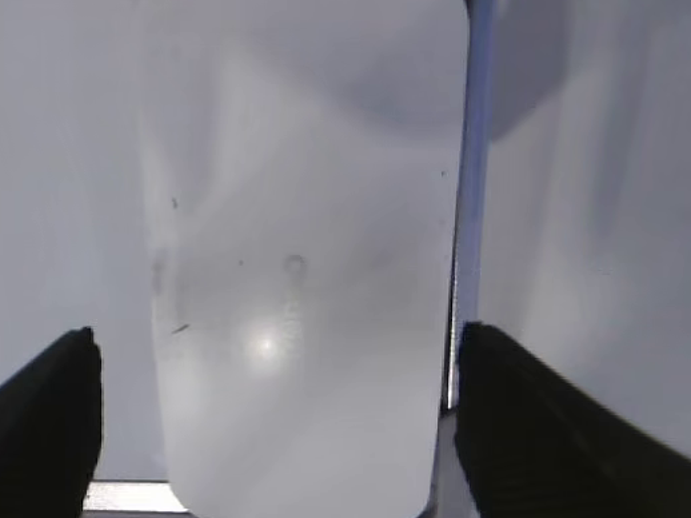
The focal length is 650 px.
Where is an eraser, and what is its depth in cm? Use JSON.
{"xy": [300, 227], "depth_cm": 14.0}
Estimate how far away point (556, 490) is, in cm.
8.3
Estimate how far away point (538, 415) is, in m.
0.09
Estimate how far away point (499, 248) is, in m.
0.17
